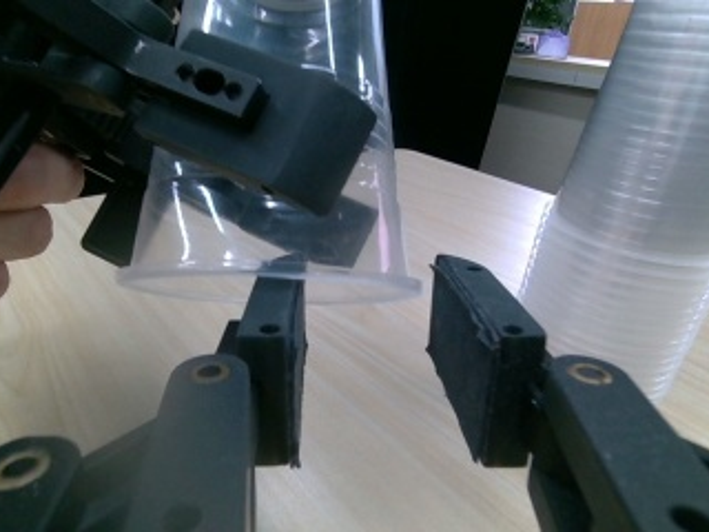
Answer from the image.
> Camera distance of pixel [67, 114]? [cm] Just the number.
13.1
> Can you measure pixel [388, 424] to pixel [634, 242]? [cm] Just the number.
12.4
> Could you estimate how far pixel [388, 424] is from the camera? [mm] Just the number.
217
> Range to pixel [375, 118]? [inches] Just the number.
3.5
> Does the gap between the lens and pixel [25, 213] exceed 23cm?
No
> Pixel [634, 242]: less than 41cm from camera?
Yes
